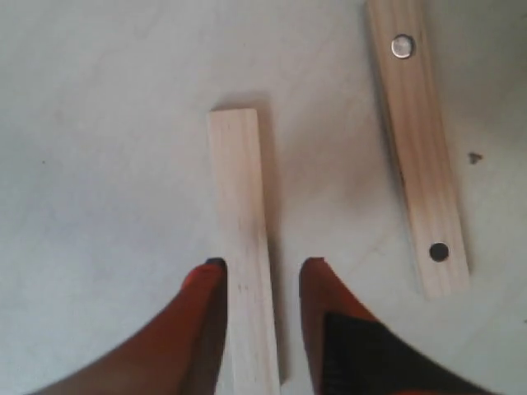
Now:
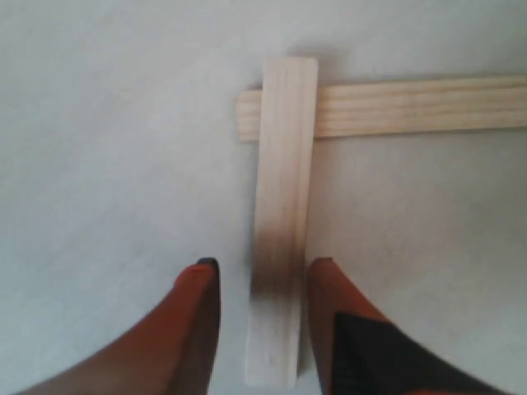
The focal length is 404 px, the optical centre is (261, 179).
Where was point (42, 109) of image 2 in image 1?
out of view
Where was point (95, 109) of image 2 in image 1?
out of view
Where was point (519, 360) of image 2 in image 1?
[206, 41]
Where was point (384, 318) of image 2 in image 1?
on the gripper
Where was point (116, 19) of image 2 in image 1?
out of view
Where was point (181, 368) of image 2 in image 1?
on the gripper
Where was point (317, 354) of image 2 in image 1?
on the gripper
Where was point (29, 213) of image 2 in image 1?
out of view
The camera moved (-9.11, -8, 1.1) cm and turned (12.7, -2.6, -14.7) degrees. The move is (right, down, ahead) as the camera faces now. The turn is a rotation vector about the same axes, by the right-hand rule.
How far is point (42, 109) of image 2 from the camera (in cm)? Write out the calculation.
In image 1: out of view, so can't triangulate
Depth by eye ≈ 14.6 cm
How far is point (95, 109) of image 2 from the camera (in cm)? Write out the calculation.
In image 1: out of view, so can't triangulate
Depth by eye ≈ 14.6 cm
